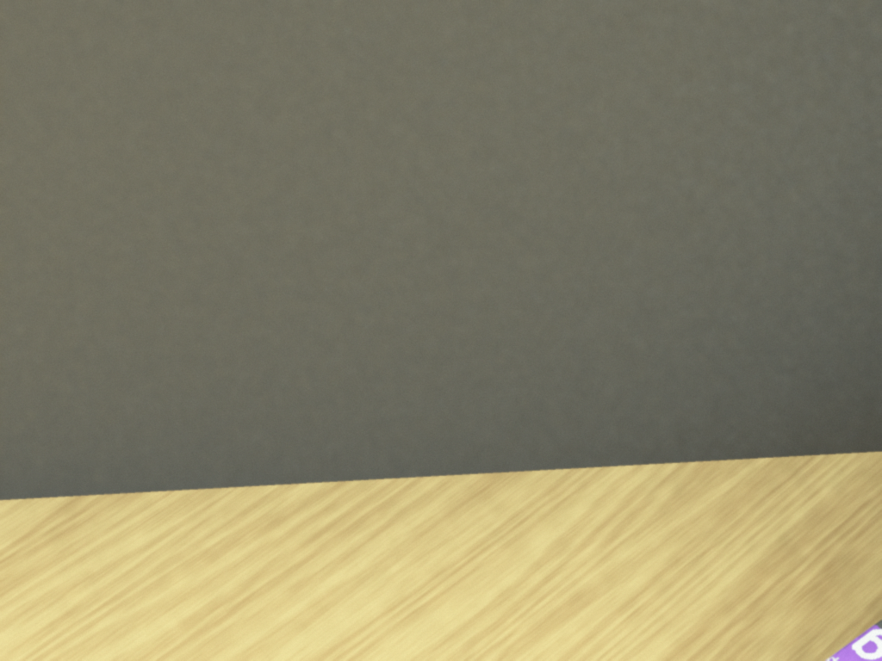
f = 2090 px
distance from camera to the spot at pixel [199, 487]?
A) 1196 mm
B) 636 mm

B

distance from camera to the spot at pixel [518, 462]?
A) 1202 mm
B) 642 mm

B

distance from camera to the spot at pixel [119, 411]?
A) 2495 mm
B) 607 mm
C) 1230 mm

B

distance from camera to the spot at pixel [233, 293]?
A) 576 mm
B) 346 mm

A

distance from camera to the spot at pixel [823, 104]?
A) 545 mm
B) 327 mm
C) 196 mm

A

distance from camera to the spot at pixel [226, 407]?
A) 322 mm
B) 90 mm
C) 170 mm
D) 610 mm

D

